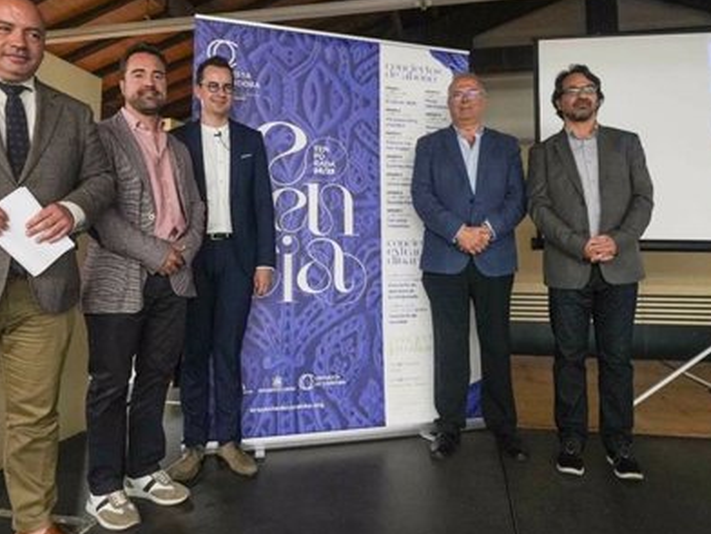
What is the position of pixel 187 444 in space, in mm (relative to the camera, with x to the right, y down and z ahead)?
(-741, 789, 2260)

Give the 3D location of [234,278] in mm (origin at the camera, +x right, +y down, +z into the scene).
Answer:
(-523, 53, 2227)

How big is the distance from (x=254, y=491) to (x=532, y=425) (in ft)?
5.48

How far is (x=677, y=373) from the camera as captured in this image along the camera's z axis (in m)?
2.89

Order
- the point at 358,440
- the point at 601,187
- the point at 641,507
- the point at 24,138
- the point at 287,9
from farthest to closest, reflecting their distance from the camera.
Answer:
1. the point at 287,9
2. the point at 358,440
3. the point at 601,187
4. the point at 641,507
5. the point at 24,138

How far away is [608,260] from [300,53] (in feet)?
6.05

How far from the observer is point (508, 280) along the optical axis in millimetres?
2394

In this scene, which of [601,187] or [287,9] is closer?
[601,187]

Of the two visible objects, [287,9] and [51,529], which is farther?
[287,9]

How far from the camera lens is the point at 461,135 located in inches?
100

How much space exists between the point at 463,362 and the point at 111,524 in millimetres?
1594

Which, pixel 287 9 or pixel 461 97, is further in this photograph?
pixel 287 9

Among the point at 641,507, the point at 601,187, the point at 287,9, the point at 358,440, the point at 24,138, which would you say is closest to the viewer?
the point at 24,138

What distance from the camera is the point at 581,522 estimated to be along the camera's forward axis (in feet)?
5.88

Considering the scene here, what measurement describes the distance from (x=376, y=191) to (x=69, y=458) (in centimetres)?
211

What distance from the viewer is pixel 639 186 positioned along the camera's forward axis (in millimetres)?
2230

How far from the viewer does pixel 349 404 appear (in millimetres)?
2639

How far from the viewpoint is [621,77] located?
3002 mm

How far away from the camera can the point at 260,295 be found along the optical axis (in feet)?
7.68

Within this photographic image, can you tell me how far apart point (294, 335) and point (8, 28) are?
5.39ft

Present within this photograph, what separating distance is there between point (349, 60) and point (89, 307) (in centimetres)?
179

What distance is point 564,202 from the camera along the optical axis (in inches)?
89.1

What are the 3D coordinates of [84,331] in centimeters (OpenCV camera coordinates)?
(-160, 38, 305)
